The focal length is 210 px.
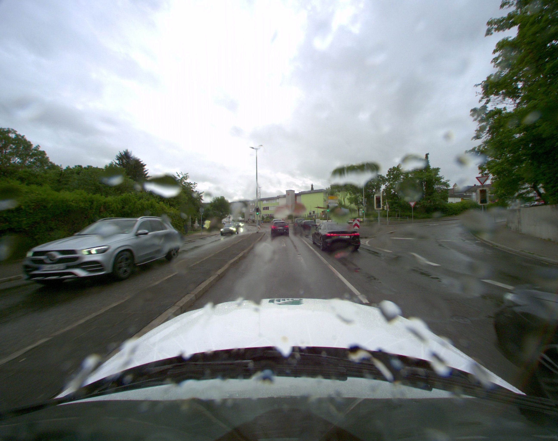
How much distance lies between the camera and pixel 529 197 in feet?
60.3

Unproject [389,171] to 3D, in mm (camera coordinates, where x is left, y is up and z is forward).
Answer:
(-25914, 11433, 50780)

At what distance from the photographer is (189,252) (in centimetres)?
1037

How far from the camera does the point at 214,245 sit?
13275 mm

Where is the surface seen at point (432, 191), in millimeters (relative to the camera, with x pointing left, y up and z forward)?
(-38623, 7030, 54040)

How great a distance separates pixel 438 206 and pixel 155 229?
2489 inches

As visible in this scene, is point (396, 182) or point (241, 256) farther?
point (396, 182)

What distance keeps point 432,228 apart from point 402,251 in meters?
16.5

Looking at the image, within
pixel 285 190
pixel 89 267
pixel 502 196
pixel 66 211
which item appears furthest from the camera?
pixel 285 190

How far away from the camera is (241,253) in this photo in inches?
346

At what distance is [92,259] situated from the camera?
5471mm

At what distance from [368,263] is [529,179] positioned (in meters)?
16.3

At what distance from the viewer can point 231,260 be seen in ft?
23.7

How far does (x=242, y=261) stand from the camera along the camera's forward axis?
764 centimetres

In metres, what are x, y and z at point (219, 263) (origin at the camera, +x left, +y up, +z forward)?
(2.02, -1.39, 6.65)

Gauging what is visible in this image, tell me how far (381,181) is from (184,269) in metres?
52.3

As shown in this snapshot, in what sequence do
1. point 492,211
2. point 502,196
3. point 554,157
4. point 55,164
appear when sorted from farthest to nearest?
point 492,211
point 55,164
point 502,196
point 554,157

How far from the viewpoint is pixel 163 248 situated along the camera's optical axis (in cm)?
784

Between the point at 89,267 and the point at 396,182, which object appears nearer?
the point at 89,267

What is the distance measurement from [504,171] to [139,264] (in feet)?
84.7

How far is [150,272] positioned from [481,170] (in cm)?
2936

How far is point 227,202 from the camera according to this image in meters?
56.8

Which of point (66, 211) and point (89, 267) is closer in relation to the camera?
point (89, 267)
